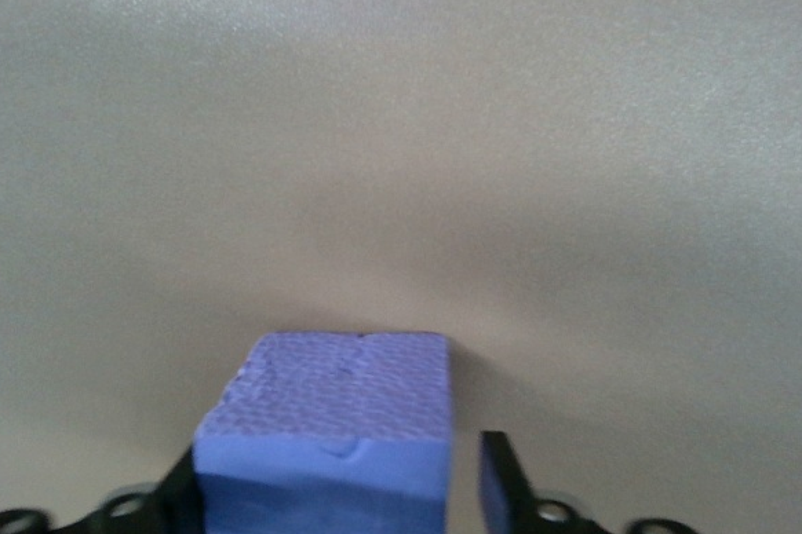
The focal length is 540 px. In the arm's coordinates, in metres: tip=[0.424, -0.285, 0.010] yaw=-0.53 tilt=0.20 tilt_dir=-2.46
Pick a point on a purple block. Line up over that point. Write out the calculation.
Purple block: pixel (328, 458)
Where the gripper would land: (355, 466)
Error right in the picture ≈ 0.001 m
Error up in the picture ≈ 0.032 m
Picture right, in the arm's axes = (cos(yaw), sin(yaw)) = (cos(-0.53), sin(-0.53)) = (0.863, -0.506)
Picture up, in the arm's axes = (-sin(yaw), cos(yaw)) = (0.506, 0.863)
Move = error right × picture right + error up × picture up = 0.001 × (0.863, -0.506) + 0.032 × (0.506, 0.863) = (0.017, 0.027) m
Target = tip + move = (0.424, -0.285) + (0.017, 0.027) = (0.441, -0.258) m
Length of the move = √(0.017² + 0.027²) = 0.032 m
Lined up to begin with (within 0.02 m)? 0.032 ≥ 0.02, so no
